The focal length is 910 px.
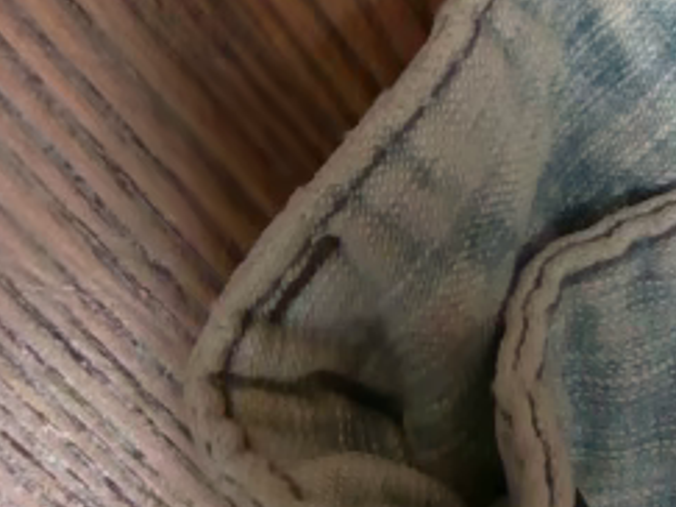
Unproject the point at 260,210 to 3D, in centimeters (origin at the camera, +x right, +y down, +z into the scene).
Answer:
(-0.7, -0.4, 9.1)

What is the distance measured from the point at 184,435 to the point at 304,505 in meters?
0.02

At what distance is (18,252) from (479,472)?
5.0 cm

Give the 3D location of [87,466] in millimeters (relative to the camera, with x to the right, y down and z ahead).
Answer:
(-26, 22, 102)

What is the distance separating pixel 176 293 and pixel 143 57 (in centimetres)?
2.4

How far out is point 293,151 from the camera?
0.09 metres

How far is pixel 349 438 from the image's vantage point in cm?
9.1

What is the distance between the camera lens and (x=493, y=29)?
0.259 ft

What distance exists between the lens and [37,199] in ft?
0.30

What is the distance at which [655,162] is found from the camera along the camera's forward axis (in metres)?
0.08

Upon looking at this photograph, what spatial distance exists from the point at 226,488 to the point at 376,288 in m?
0.03

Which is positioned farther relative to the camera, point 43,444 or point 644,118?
point 43,444

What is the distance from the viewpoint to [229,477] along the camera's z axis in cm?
9.1

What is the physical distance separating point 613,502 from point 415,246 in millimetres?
36

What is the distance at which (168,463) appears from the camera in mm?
102

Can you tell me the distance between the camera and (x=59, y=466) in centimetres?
10.2

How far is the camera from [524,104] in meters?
0.08

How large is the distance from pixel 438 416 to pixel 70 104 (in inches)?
1.81

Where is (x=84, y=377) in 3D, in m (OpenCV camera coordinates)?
(-0.025, 0.012, 0.099)
